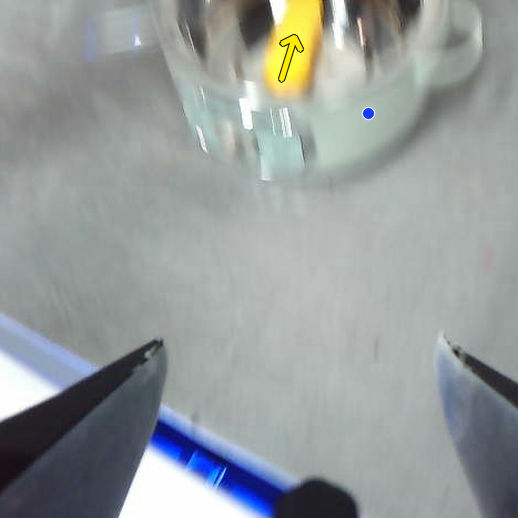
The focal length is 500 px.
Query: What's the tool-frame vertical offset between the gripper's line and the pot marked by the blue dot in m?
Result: 0.034 metres up
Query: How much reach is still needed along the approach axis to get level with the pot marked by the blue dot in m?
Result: 0.298 metres
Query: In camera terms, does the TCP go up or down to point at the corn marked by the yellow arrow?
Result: up
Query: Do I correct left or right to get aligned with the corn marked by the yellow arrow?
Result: left
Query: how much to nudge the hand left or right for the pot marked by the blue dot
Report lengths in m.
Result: 0.046 metres right
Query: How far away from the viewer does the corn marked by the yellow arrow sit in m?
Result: 0.455 metres
